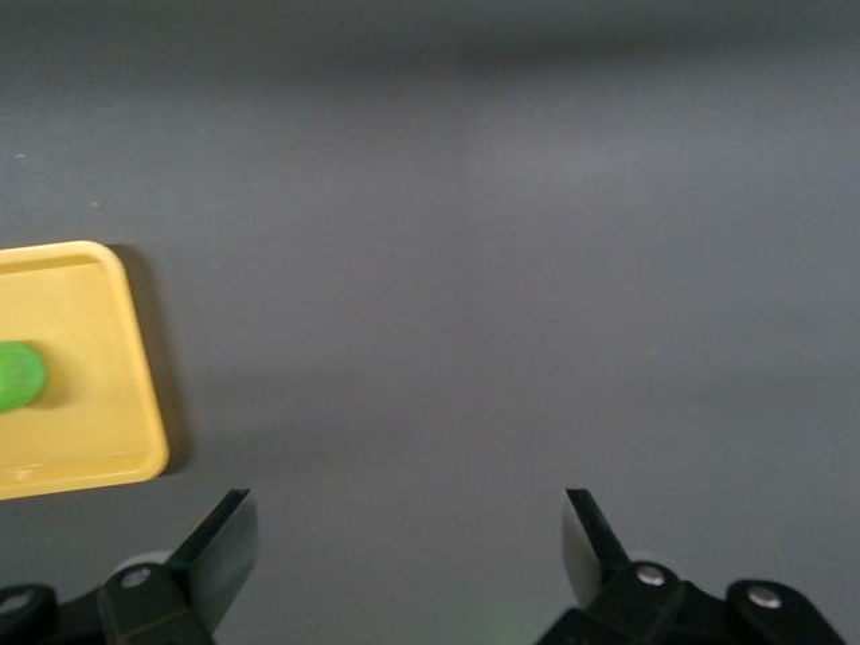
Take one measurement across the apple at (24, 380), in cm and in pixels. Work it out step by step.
Actual span ~ 6.6 cm
Edge pixels: (24, 344), (24, 406)
Apparent span = 406 - 344 = 62 px
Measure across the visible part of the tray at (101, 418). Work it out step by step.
Actual span ~ 26.9 cm
Edge pixels: (57, 243), (87, 488)
Apparent span = sqrt((87 - 57)**2 + (488 - 243)**2) = 247 px
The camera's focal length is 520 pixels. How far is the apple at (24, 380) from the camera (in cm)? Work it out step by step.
Depth = focal length * actual span / apparent span = 520 * 6.6 / 62 = 55.4 cm
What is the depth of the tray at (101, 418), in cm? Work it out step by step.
Depth = focal length * actual span / apparent span = 520 * 26.9 / 247 = 56.6 cm
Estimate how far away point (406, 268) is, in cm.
56.5
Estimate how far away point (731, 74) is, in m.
0.541
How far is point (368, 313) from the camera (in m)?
0.574
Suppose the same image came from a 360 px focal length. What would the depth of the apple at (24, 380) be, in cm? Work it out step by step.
Depth = focal length * actual span / apparent span = 360 * 6.6 / 62 = 38.3 cm
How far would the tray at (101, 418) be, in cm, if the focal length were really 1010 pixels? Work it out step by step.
Depth = focal length * actual span / apparent span = 1010 * 26.9 / 247 = 110.0 cm
